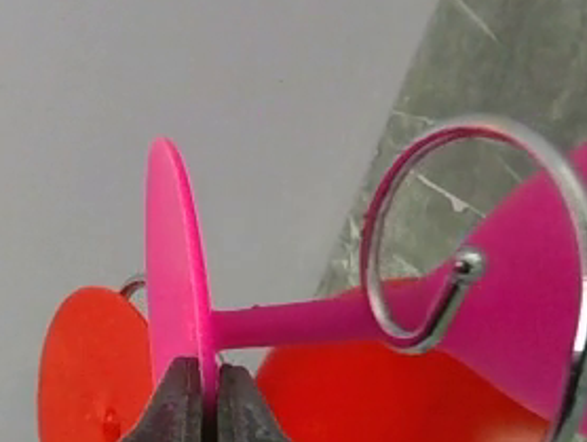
Give the depth of the point at (326, 47) relative to the camera.
Answer: I'd estimate 0.566 m.
Between the point at (269, 159) and the point at (123, 383), what's closest to the camera?
Answer: It looks like the point at (123, 383) is nearer.
How far back from the lens is the point at (15, 256)?
Answer: Looks like 0.503 m.
quick q: the point at (328, 17) under 0.43 m from the cam? (yes/no)
Answer: no
how far away is the point at (269, 159) from the point at (123, 383)
Answer: It comes to 0.383 m.
For this image, determine the depth of the point at (104, 1).
Answer: It's 0.467 m away.
Looking at this photo, what's the depth of the point at (96, 58)?
Answer: The camera is 0.478 m from the point at (96, 58).
